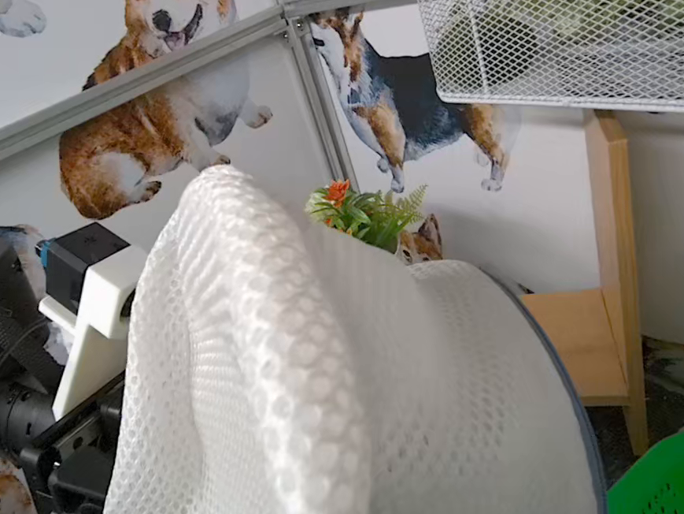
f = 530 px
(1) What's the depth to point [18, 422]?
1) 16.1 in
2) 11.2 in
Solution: 2)
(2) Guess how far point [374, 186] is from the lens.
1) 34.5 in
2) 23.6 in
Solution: 1)
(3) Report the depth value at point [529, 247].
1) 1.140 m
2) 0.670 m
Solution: 2)
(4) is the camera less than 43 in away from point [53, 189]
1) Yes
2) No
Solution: 1)
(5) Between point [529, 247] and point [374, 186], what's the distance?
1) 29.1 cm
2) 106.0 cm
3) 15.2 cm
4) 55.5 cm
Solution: 1)
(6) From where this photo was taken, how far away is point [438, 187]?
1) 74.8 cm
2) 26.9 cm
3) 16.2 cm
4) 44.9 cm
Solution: 1)
